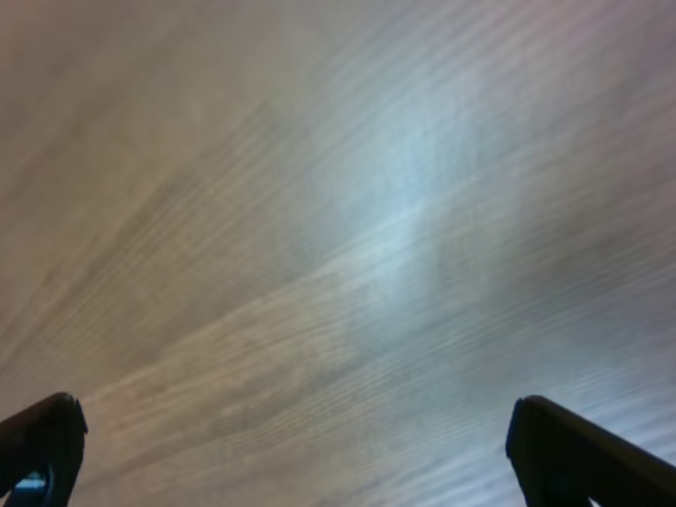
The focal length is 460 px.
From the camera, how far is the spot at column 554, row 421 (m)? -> Roughly 0.084 m.
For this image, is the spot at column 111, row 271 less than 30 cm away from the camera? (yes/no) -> No.
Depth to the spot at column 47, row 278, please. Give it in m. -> Roughly 0.410 m.
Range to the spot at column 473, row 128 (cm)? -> Roughly 28.7 cm.
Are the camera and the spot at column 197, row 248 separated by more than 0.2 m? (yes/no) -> Yes.
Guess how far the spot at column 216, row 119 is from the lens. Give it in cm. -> Roughly 33.4 cm.
